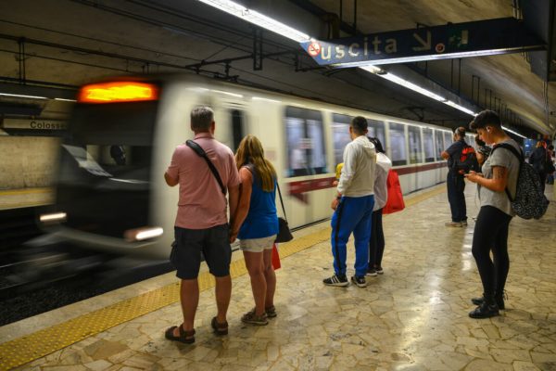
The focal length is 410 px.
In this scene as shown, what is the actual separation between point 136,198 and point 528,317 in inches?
156

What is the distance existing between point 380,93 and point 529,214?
18434 millimetres

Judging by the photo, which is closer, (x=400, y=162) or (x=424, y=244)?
(x=424, y=244)

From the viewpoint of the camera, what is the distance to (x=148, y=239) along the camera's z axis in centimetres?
456

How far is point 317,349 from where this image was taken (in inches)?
120

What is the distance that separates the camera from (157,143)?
4.55 m

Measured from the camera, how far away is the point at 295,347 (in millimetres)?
3086

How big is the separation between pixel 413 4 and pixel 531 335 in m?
5.51

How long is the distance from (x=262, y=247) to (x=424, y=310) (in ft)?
5.36

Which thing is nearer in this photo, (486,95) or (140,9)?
(140,9)

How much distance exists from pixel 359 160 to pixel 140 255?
101 inches

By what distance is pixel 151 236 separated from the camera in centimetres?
456

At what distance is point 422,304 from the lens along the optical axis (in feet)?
12.7

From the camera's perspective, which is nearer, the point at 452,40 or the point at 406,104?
the point at 452,40

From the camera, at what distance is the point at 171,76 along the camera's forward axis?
470 centimetres

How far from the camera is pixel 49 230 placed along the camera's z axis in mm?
5109

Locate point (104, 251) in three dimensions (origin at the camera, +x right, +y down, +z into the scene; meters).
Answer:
(-1.96, 0.75, 4.68)

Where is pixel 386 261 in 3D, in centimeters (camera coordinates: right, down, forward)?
(141, 98, 536)

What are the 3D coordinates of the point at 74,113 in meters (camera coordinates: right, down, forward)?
(-2.48, -0.88, 5.05)

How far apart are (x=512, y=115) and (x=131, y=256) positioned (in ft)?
95.9

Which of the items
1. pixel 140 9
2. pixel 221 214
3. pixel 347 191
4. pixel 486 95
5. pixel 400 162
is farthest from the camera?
pixel 486 95

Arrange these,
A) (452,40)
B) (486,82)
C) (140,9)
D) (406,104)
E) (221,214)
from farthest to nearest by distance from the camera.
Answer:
1. (406,104)
2. (486,82)
3. (140,9)
4. (452,40)
5. (221,214)

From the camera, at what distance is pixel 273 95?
6520 millimetres
